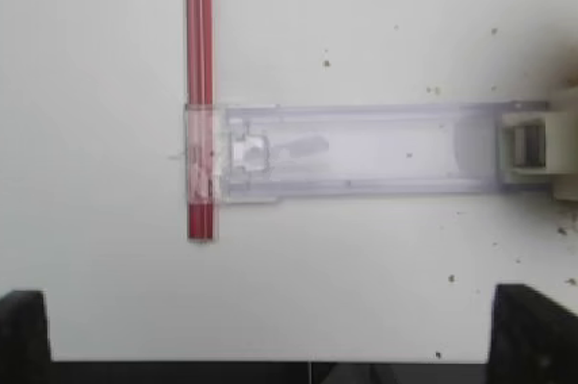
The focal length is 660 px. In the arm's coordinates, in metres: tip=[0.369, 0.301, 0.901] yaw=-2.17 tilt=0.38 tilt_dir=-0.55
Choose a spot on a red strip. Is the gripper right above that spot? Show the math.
Red strip: at (205, 208)
Spot straight below the gripper: (272, 252)
Gap right in the image ≈ -0.026 m
Gap up in the image ≈ 0.017 m
Image right, in the arm's axes = (cos(yaw), sin(yaw)) = (cos(-2.17), sin(-2.17)) = (-0.564, -0.826)
Image up, in the arm's axes = (-sin(yaw), cos(yaw)) = (0.826, -0.564)
Move = gap right × image right + gap up × image up = -0.026 × (-0.564, -0.826) + 0.017 × (0.826, -0.564) = (0.029, 0.012) m
Target = tip + move = (0.369, 0.301) + (0.029, 0.012) = (0.398, 0.313) m
Distance to move = √(0.029² + 0.012²) = 0.031 m
Lined up (within 0.02 m)? 0.031 ≥ 0.02, so no
